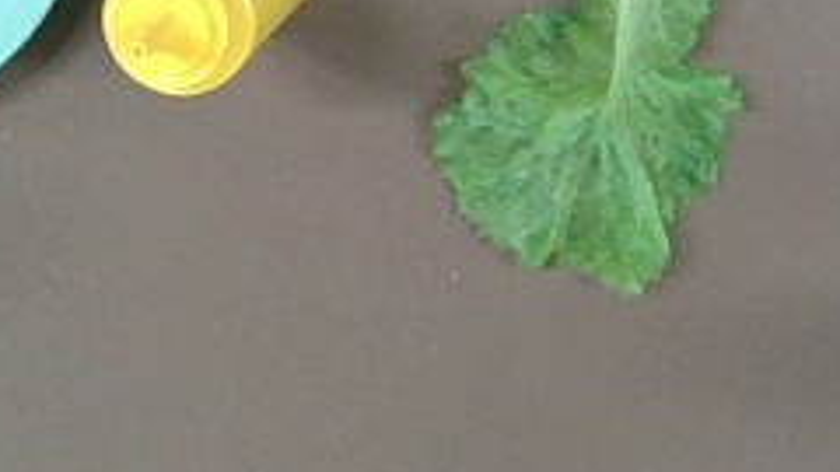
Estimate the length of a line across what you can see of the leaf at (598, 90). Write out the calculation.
True size ≈ 10.8 cm
Opposite edges: (509, 21), (713, 180)
Size in the image = √((713 − 509)² + (180 − 21)²) = 259 px
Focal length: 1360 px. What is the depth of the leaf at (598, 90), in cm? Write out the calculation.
Depth = focal length × true size ÷ size in the image = 1360 × 10.8 ÷ 259 = 56.7 cm
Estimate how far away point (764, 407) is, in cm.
58.8
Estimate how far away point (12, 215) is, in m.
0.584
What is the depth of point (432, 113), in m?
0.570
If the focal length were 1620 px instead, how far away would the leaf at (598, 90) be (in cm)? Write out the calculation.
Depth = focal length × true size ÷ size in the image = 1620 × 10.8 ÷ 259 = 67.6 cm
